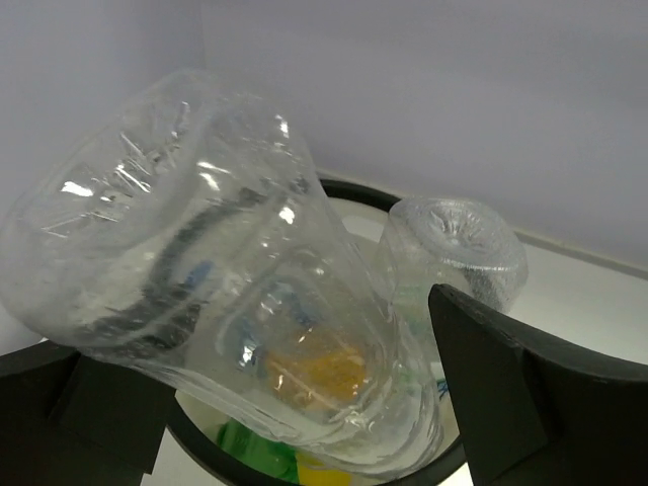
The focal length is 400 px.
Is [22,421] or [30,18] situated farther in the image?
[30,18]

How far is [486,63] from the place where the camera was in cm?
49.9

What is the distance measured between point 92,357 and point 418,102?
0.557 m

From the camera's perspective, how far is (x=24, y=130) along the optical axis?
35.2 cm

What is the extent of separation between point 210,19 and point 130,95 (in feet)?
0.602

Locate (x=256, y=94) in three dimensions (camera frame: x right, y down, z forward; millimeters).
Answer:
(-110, -242, 619)

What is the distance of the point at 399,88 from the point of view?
0.554 metres

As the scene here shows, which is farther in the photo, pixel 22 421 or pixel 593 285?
pixel 593 285

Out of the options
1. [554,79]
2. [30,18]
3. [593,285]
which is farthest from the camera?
[593,285]

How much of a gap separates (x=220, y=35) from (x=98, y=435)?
60.7 cm

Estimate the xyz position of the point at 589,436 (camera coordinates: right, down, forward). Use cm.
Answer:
(4.1, 3.0, 6.1)

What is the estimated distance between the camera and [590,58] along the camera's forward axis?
1.519 feet

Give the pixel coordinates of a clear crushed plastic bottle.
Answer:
[204, 263]

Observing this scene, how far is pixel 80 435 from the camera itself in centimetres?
8.2

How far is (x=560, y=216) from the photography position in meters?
0.619

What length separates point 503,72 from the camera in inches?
19.69

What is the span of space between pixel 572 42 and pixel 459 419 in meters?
0.510

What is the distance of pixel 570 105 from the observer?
505mm
